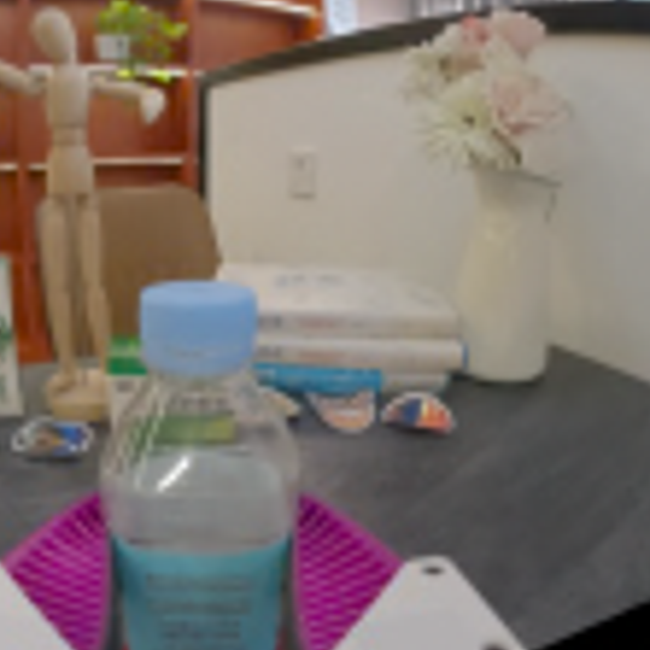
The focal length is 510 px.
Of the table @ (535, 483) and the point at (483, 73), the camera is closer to the table @ (535, 483).
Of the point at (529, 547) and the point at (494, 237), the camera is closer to the point at (529, 547).
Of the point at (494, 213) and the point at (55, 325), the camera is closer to the point at (55, 325).
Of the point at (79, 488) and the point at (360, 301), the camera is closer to the point at (79, 488).
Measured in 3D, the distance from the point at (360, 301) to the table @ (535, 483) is 8.9 inches.
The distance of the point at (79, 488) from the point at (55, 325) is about 5.6 inches.
